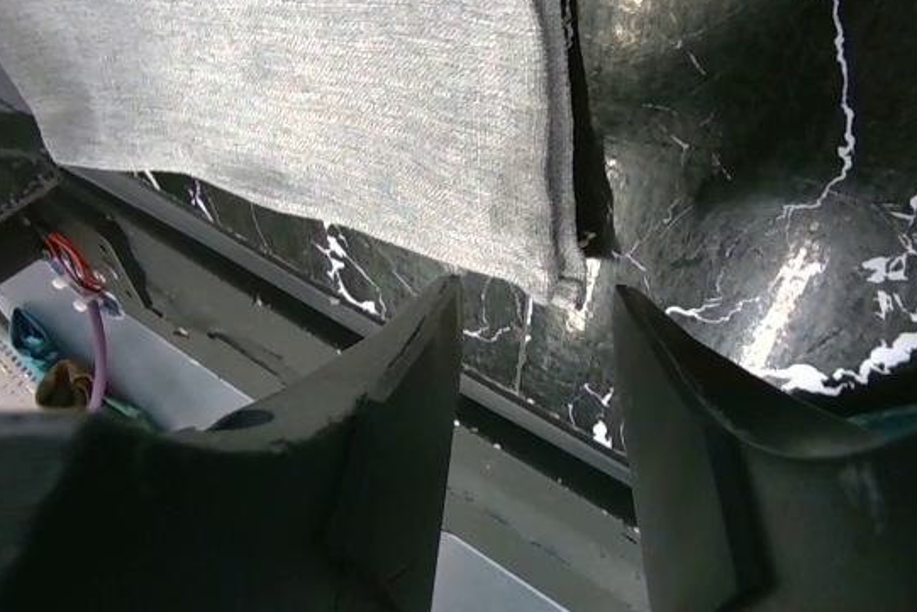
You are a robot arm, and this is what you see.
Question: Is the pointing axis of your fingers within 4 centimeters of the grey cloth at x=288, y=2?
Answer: No

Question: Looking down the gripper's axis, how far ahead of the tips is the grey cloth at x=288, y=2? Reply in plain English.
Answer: Approx. 6.9 centimeters.

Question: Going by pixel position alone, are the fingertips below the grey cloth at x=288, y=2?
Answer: Yes.

